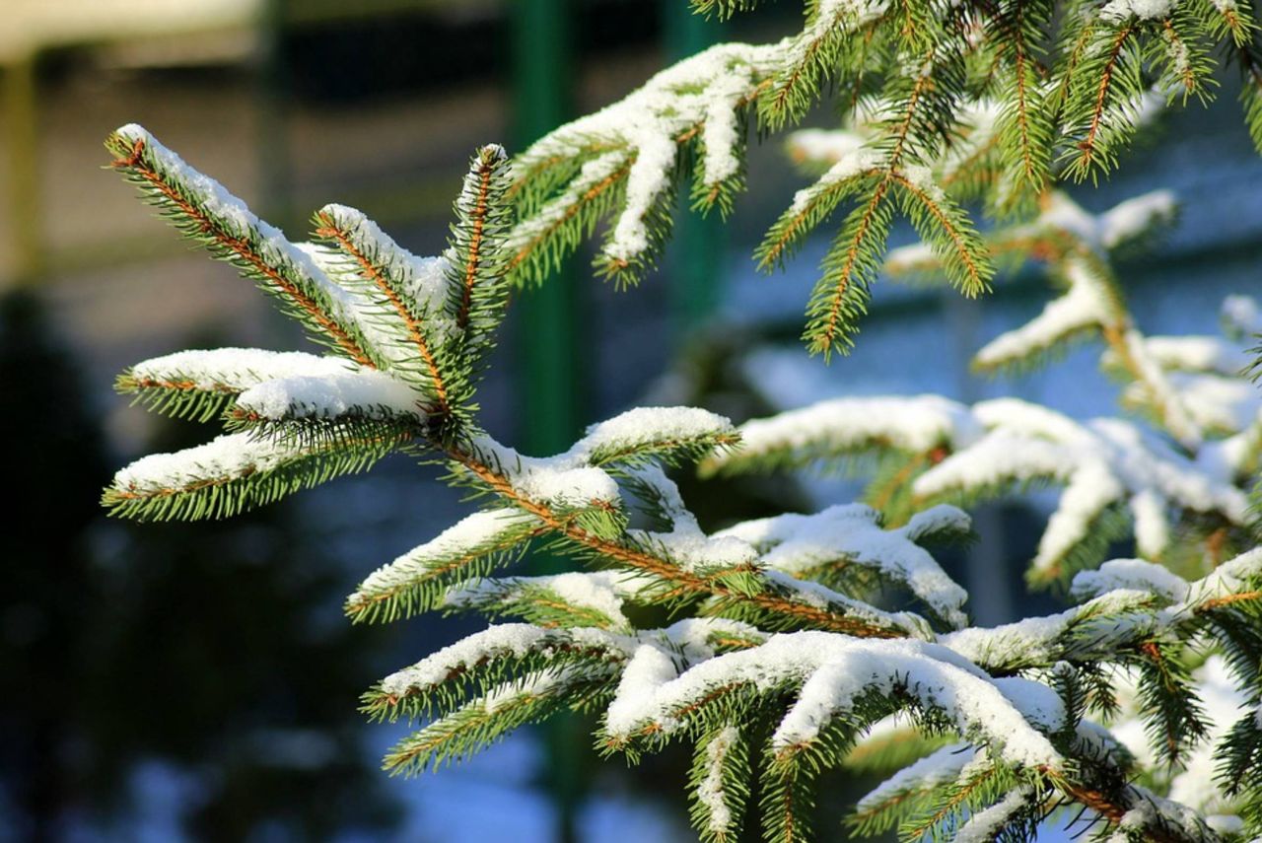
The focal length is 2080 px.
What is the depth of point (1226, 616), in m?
0.93
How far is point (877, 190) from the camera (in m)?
0.97
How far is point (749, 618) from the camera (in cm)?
95.7
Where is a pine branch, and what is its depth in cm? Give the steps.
Position in the image: (238, 240)
Endpoints: (113, 134), (379, 359)
Span in pixels = √((379 - 113)² + (359 - 134)²) = 348 px
Physical span ≈ 13.5 cm
Distance from the camera = focal length × physical span / span in pixels = 2080 × 13.5 / 348 = 80.7 cm
